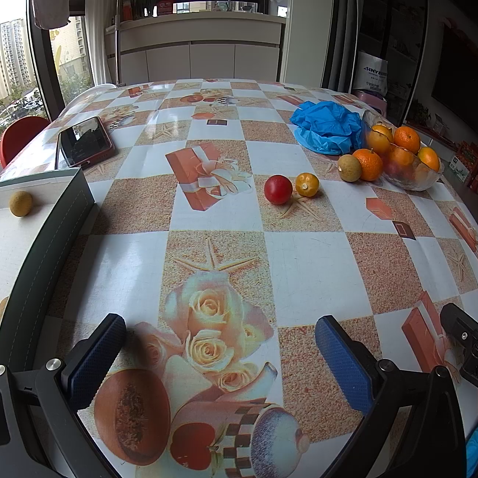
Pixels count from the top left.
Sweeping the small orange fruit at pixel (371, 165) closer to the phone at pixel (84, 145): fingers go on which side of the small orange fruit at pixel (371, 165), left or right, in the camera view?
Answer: Right.
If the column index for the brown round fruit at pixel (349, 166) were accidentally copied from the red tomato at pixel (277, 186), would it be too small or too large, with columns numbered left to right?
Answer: Too small.
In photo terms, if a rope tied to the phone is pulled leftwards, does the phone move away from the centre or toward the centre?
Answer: Away from the centre.
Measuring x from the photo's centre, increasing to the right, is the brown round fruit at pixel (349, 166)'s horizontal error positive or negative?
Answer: Positive.
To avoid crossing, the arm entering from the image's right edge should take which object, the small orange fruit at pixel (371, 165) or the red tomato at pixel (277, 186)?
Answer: The small orange fruit.
